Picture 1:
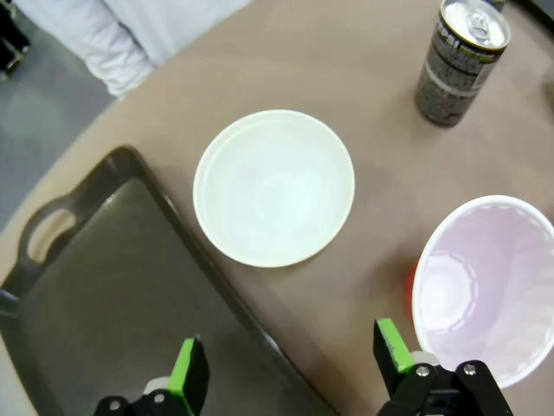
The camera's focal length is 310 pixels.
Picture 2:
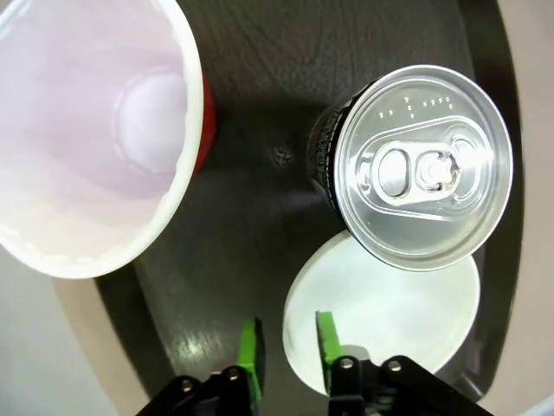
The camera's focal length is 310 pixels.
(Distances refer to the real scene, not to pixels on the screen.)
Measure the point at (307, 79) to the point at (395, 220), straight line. approximately 127 mm
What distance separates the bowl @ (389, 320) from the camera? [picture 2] approximately 162 mm
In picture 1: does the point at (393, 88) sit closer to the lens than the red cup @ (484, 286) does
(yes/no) no
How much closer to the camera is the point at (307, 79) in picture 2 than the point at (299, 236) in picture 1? 35 mm
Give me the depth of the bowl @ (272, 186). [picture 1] approximately 251 mm
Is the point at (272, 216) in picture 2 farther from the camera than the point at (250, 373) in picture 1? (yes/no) no
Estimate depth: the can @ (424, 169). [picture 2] approximately 64 mm
